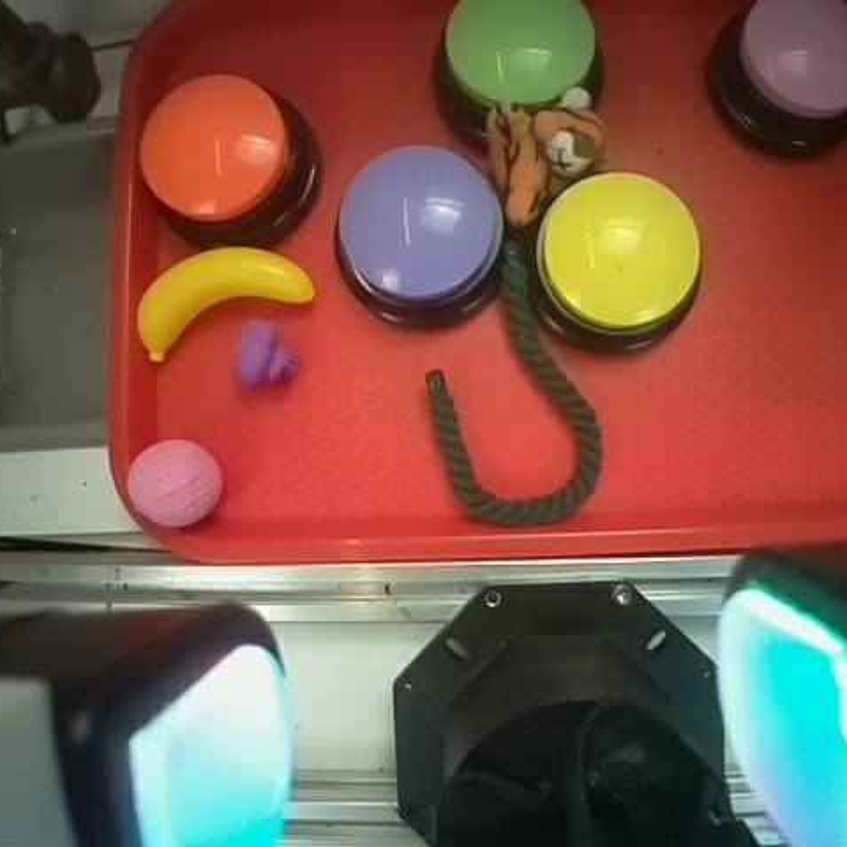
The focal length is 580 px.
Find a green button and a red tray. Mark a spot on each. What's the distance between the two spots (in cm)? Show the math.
Green button: at (516, 52), depth: about 25.8 cm
Red tray: at (779, 419), depth: about 29.2 cm
Gap across the image: about 21.4 cm
Depth gap = 29.2 - 25.8 = 3.4 cm
Distance = sqrt(gap across the image^2 + depth gap^2) = sqrt(21.4^2 + 3.4^2) = 21.7 cm
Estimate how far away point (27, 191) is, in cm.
29.1
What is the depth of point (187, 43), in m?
0.293
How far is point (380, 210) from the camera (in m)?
0.256
